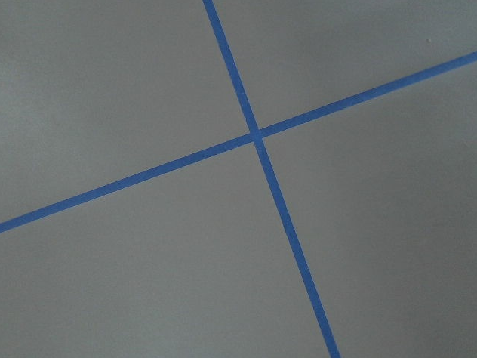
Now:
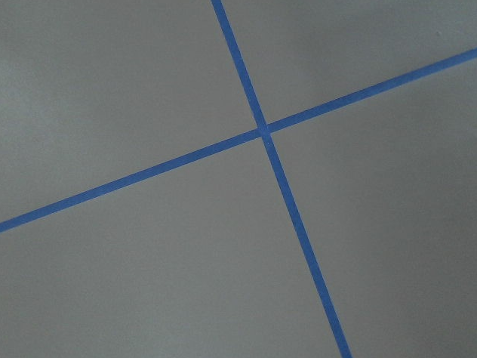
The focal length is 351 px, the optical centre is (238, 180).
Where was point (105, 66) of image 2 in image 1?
[98, 71]
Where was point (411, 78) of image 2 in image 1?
[401, 85]
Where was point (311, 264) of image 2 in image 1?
[301, 268]
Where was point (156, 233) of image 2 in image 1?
[149, 236]
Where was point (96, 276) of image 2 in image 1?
[89, 279]
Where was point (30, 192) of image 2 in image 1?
[23, 196]
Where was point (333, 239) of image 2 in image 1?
[324, 243]
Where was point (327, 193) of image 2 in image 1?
[317, 198]
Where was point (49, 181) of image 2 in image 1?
[42, 185]
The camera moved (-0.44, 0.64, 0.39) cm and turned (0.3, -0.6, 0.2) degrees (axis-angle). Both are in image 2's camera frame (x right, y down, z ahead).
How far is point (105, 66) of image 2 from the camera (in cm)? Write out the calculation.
Match in image 1: (98, 71)
Lens distortion: small
Without the rotation = (98, 71) rotated by (-0.3, 0.6, -0.2) degrees = (102, 74)
Parallax in y = 74 − 66 = 8 px, too small to triangulate
Depth by eye ≈ 38.3 cm
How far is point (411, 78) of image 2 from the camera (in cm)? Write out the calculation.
Match in image 1: (401, 85)
Lens distortion: small
Without the rotation = (401, 85) rotated by (-0.3, 0.6, -0.2) degrees = (405, 86)
Parallax in y = 86 − 78 = 8 px, too small to triangulate
Depth by eye ≈ 36.6 cm
